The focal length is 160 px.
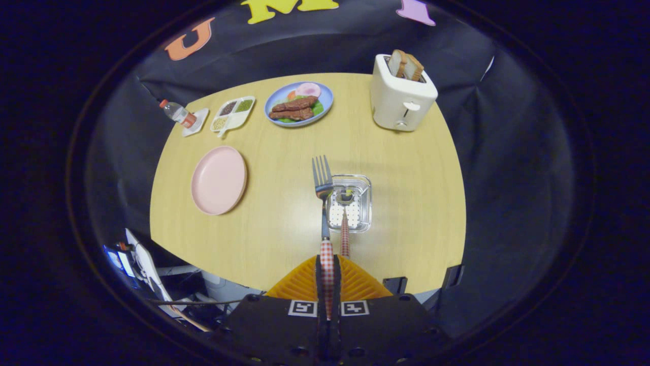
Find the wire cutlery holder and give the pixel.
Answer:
(350, 203)

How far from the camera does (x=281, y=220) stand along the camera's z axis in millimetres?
359

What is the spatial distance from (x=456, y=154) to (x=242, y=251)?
0.683 meters

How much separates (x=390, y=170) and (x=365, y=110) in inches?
8.67

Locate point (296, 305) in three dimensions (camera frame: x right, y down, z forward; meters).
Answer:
(-0.017, 0.070, 0.060)

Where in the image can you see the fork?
(323, 195)

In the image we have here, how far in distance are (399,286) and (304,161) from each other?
42.2 cm

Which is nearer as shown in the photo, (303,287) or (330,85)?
(303,287)

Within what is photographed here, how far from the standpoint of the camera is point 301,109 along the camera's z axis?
393mm

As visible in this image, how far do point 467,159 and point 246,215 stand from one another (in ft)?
3.103

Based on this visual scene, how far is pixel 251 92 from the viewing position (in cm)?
46.7

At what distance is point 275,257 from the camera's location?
33.8 cm

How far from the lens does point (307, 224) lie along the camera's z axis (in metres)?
0.355

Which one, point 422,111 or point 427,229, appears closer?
point 422,111

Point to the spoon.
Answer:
(345, 223)

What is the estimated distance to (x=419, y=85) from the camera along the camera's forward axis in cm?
23.9

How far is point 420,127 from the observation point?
15.90 inches

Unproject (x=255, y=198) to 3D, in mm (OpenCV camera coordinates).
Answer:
(-184, 33, 375)

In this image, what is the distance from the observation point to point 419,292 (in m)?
0.288

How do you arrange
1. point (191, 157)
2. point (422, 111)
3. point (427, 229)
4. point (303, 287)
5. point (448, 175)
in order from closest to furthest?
point (303, 287)
point (422, 111)
point (427, 229)
point (448, 175)
point (191, 157)
